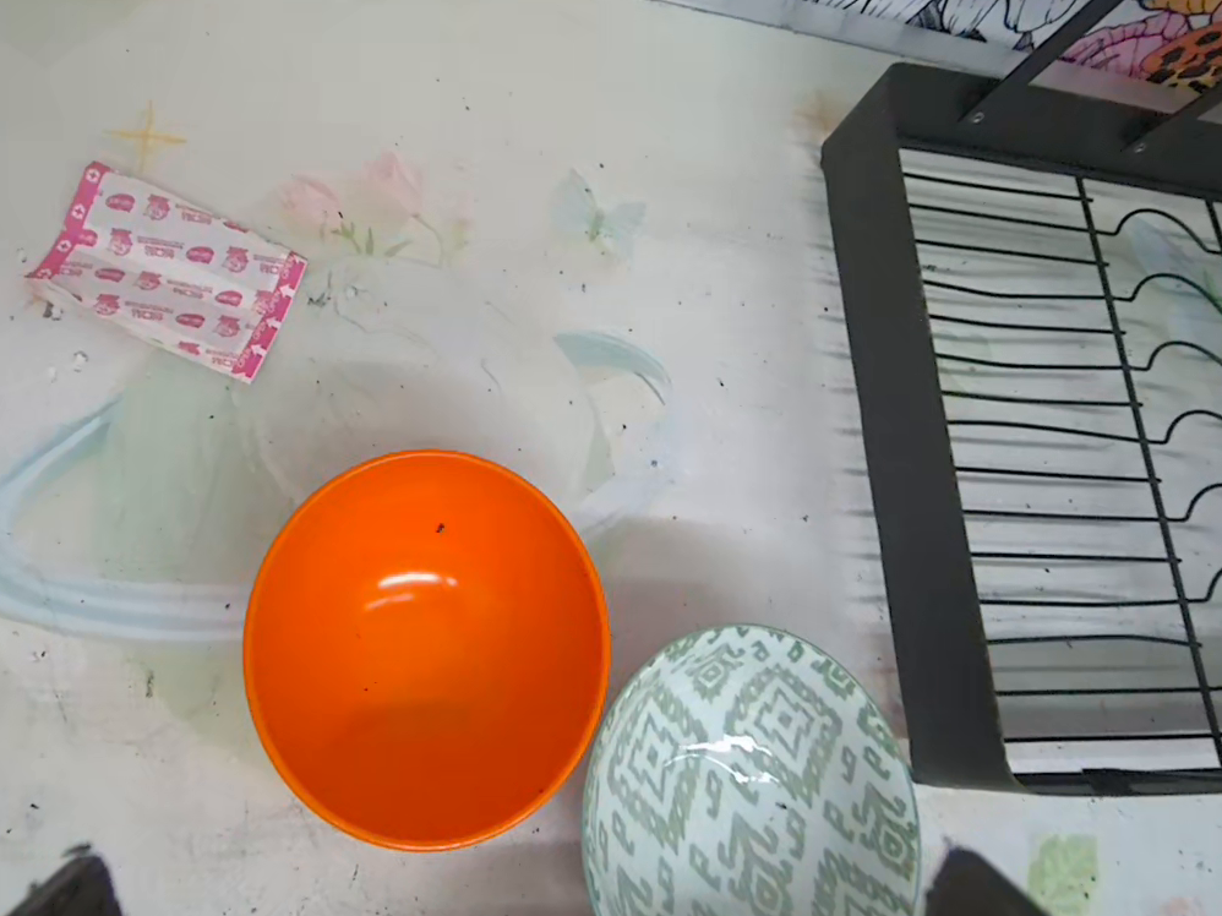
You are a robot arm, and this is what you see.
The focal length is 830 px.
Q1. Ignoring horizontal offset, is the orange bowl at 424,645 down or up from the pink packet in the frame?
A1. down

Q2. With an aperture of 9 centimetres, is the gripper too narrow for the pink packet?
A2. No

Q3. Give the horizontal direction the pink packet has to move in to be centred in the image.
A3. right

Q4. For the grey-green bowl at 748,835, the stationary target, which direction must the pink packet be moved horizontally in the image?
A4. right

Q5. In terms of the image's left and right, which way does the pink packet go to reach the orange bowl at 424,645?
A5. right

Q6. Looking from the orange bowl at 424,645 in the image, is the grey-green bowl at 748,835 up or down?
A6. down

